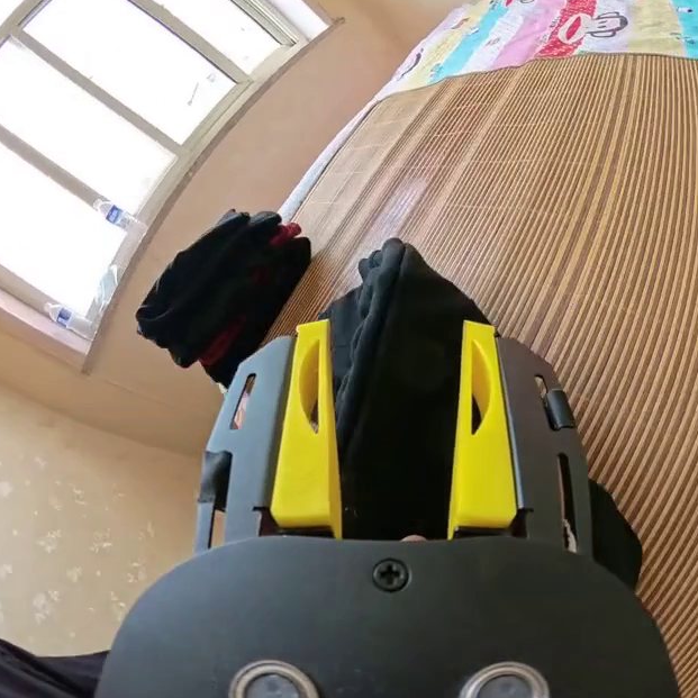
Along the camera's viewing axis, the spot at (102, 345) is 108.2 cm out.
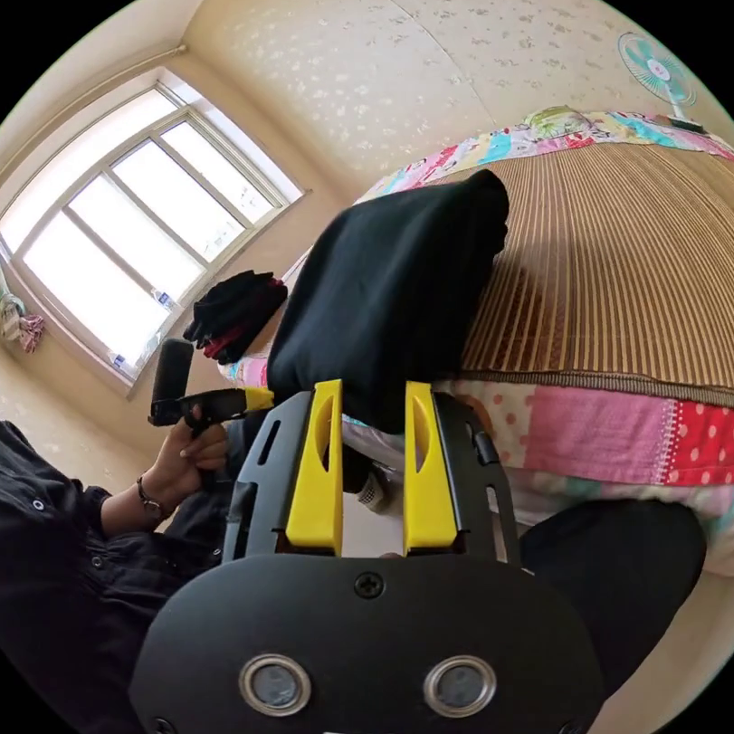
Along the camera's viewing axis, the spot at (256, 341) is 76.6 cm out.
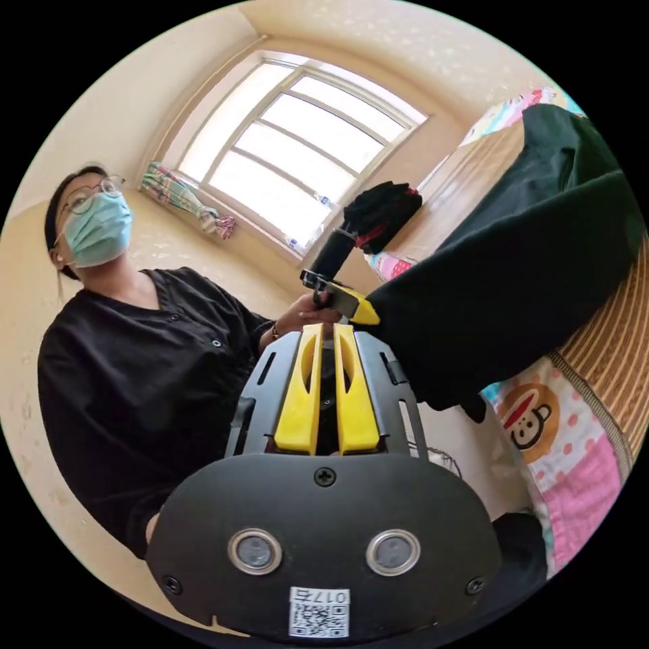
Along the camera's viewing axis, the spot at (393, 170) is 112.3 cm out.
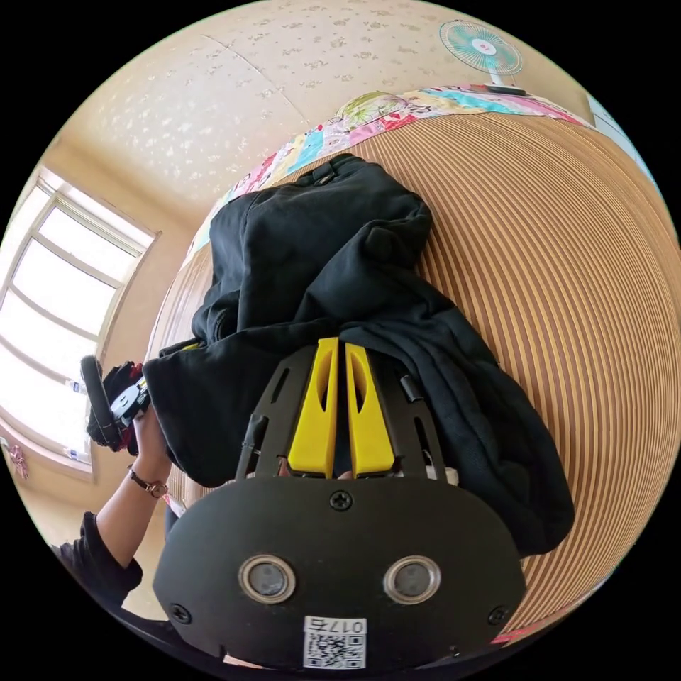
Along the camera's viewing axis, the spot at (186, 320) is 44.9 cm out.
